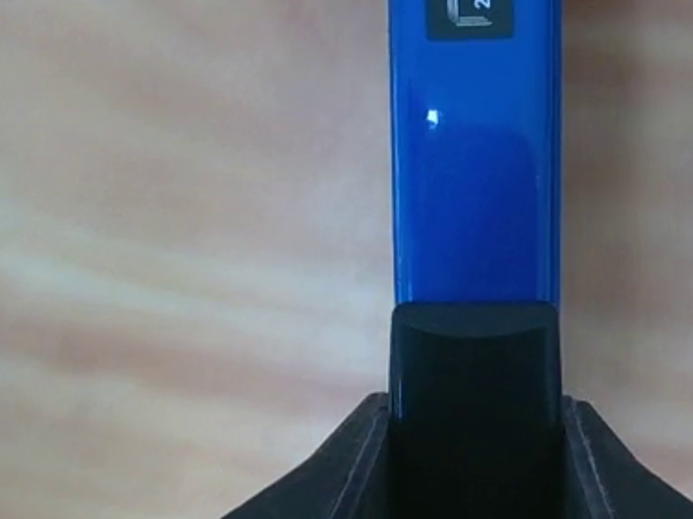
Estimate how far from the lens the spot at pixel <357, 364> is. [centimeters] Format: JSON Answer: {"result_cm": 19.2}
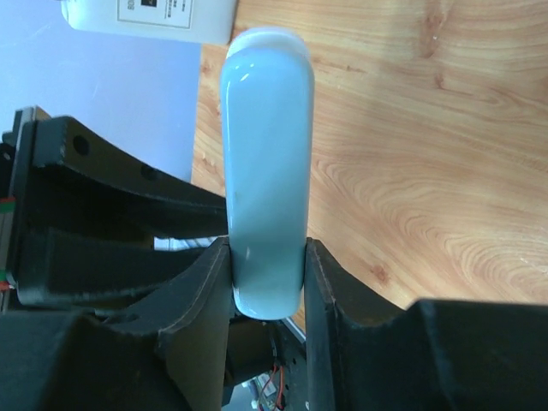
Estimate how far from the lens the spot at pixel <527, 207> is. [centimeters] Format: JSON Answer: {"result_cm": 19.5}
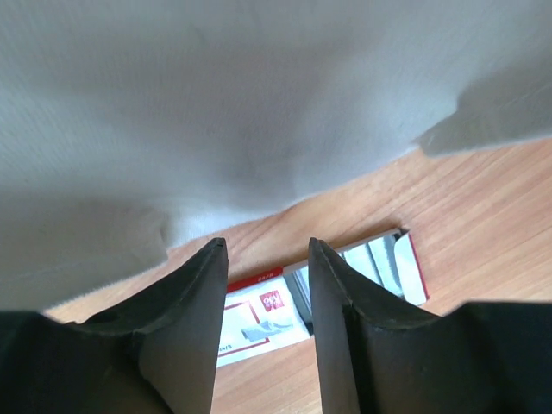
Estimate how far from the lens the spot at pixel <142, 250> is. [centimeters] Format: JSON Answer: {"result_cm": 15.0}
